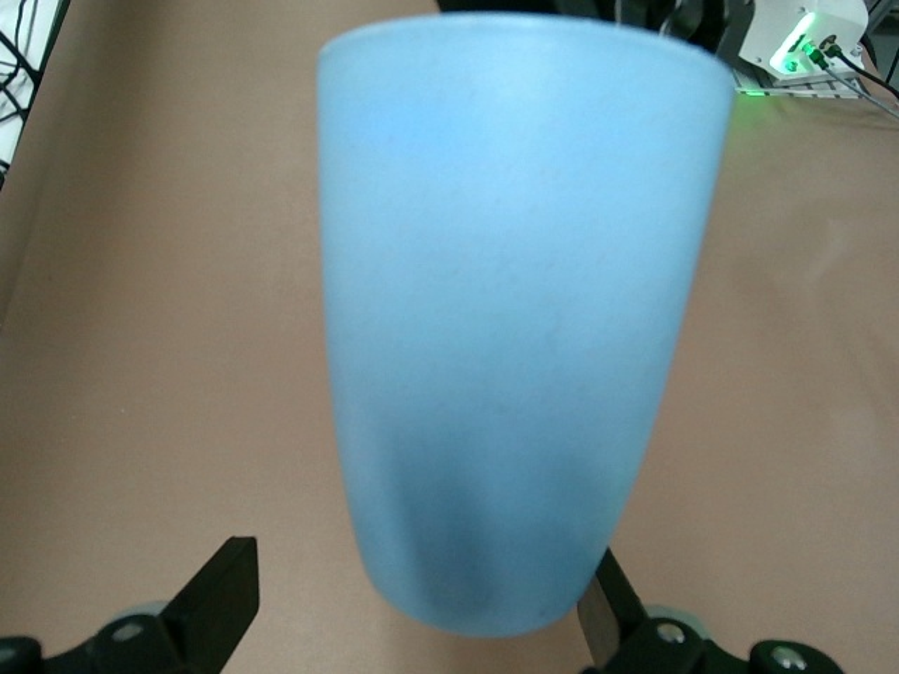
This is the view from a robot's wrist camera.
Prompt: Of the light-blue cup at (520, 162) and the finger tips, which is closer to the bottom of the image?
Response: The finger tips

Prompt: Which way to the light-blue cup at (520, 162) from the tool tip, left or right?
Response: Right

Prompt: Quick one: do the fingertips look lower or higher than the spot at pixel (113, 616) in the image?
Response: Higher

